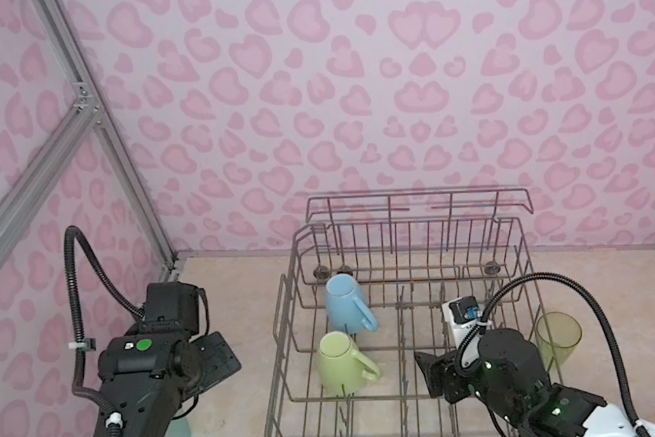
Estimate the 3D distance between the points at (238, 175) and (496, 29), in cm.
57.6
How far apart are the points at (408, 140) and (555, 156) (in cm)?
30.6
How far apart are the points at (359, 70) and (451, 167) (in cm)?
27.2
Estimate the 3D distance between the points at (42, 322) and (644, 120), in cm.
113.9
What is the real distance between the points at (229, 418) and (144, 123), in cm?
58.2
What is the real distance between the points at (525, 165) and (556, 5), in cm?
30.7
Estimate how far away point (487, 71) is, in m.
0.947
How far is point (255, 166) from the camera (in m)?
1.090
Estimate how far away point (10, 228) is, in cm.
72.3
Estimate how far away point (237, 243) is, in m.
1.238
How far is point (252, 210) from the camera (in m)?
1.171
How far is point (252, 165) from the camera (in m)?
1.090
